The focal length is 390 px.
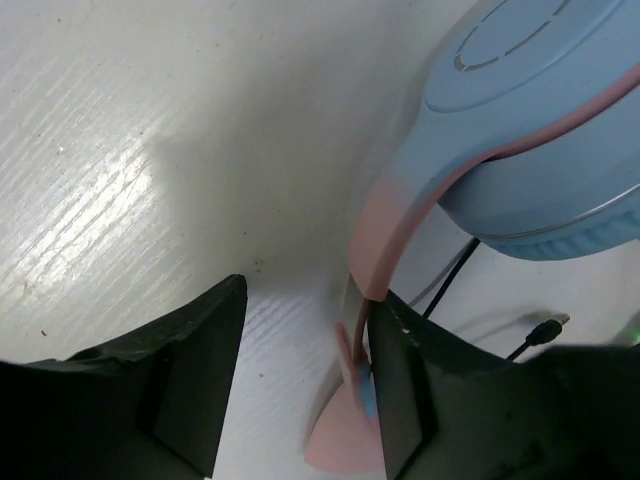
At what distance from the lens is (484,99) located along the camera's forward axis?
0.328ft

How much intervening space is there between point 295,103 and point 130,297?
0.09m

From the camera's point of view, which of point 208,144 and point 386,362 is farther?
point 208,144

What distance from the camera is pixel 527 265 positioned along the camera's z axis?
0.18 metres

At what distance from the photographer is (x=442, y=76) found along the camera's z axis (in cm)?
12.2

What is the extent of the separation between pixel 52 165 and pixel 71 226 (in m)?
0.02

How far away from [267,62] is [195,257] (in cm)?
7.3

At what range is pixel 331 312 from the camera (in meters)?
0.17

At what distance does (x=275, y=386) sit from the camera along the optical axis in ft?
0.56

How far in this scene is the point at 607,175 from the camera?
8.5 cm

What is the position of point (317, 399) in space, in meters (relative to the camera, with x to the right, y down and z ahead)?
(-0.001, 0.071, 0.179)

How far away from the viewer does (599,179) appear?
8.6cm

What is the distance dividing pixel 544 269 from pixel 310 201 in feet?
0.39

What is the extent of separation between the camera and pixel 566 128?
8.7cm

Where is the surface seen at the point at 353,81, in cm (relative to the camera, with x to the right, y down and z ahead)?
(1.2, -5.7, 13.7)

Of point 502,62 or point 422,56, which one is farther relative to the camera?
point 422,56

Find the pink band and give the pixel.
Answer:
(371, 250)

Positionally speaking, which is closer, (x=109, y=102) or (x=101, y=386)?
(x=101, y=386)
